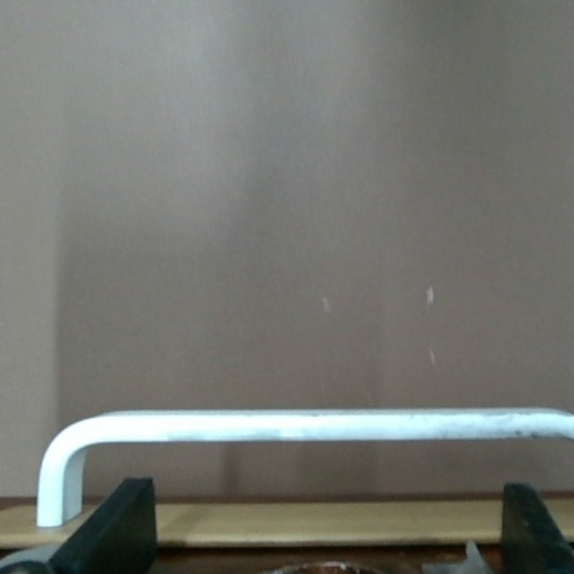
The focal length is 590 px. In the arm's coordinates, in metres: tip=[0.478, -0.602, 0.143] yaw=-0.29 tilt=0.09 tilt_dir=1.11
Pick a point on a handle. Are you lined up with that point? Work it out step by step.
Handle: at (328, 423)
Going straight down, the gripper lands at: (342, 408)
Offset right in the image: about 0.000 m
Offset up in the image: about 0.019 m, after correcting for the viewing angle (in raw pixels, the point is below the landing spot)
Image right, in the arm's axes = (cos(yaw), sin(yaw)) = (cos(-0.29), sin(-0.29)) = (0.958, -0.286)
Image up, in the arm's axes = (-sin(yaw), cos(yaw)) = (0.286, 0.958)
Move = offset right * image right + offset up * image up = 0.000 * (0.958, -0.286) + 0.019 * (0.286, 0.958) = (0.005, 0.018) m
Target = tip + move = (0.478, -0.602) + (0.005, 0.018) = (0.483, -0.584) m
Distance to move = sqrt(0.005^2 + 0.018^2) = 0.019 m
Lined up (within 0.02 m)? 0.019 < 0.02, so yes
